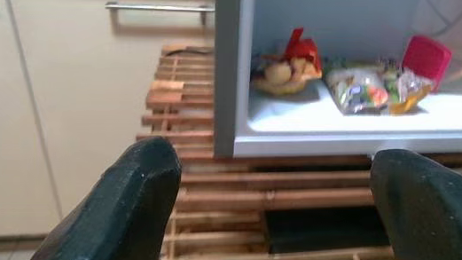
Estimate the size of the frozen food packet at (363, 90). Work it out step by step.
True span ≈ 6.6 cm
Edge pixels: (331, 92), (385, 89)
Apparent span = √((385 - 331)² + (92 - 89)²) = 54 px
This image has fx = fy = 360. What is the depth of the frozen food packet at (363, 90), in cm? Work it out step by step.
Distance from the camera = focal length × true span / apparent span = 360 × 6.6 / 54 = 44.0 cm
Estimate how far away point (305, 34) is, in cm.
53.9
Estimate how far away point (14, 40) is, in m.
0.71
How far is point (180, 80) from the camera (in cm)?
59.1
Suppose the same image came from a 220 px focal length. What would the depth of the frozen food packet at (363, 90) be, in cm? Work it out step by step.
Distance from the camera = focal length × true span / apparent span = 220 × 6.6 / 54 = 26.9 cm
